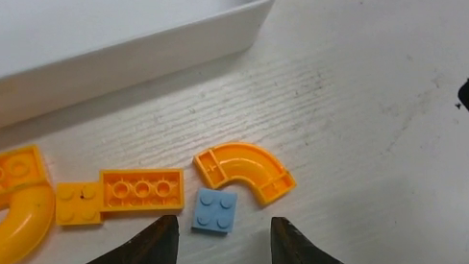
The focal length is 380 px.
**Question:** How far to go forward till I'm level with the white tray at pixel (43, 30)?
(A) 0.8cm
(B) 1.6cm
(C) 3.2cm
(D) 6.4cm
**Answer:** D

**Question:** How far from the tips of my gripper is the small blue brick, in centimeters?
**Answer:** 0.8cm.

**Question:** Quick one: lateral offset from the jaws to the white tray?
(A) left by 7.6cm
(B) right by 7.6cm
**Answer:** A

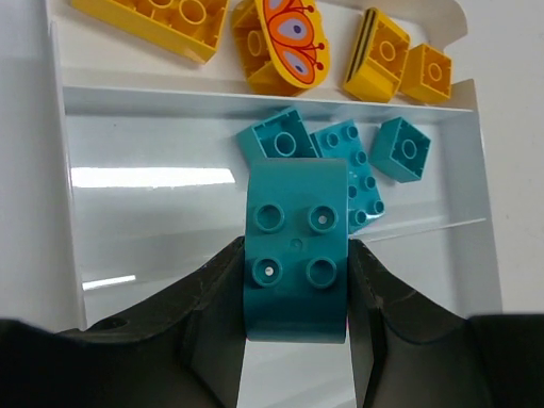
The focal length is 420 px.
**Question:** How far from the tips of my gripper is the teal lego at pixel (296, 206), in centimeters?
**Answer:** 2.5cm.

